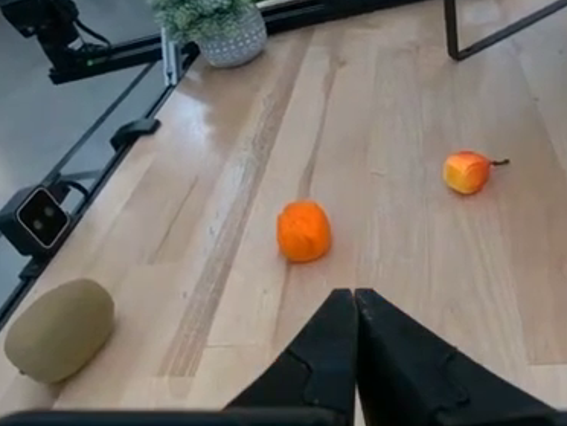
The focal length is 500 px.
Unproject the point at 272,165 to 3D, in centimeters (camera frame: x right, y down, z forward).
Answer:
(-1.0, -4.3, 45.3)

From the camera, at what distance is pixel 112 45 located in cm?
84.5

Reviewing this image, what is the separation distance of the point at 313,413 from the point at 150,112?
64.5 cm

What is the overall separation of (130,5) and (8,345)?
159.62 inches

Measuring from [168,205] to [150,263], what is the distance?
76mm

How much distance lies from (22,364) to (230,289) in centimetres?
13.6

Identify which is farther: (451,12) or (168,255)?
(451,12)

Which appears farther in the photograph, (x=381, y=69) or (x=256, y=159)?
(x=381, y=69)

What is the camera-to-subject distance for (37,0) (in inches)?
29.80

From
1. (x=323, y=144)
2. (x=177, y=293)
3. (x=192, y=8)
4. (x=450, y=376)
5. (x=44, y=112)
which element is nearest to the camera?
(x=450, y=376)

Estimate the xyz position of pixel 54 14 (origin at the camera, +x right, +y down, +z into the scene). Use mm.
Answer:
(-356, -308, 784)

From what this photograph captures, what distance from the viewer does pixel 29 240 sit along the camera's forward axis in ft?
1.41

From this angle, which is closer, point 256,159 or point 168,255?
point 168,255

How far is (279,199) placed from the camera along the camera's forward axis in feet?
1.34

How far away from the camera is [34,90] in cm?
383.0

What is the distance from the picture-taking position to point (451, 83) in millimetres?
473

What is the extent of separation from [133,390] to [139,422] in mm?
295

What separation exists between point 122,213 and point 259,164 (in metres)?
0.14

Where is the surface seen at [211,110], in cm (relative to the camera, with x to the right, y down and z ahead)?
(-8.5, -12.0, 58.9)

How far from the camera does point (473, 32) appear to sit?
0.54 meters

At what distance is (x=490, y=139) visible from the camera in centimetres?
38.6

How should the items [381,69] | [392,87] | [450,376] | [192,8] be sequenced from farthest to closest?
[192,8] → [381,69] → [392,87] → [450,376]

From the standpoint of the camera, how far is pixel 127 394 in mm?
302
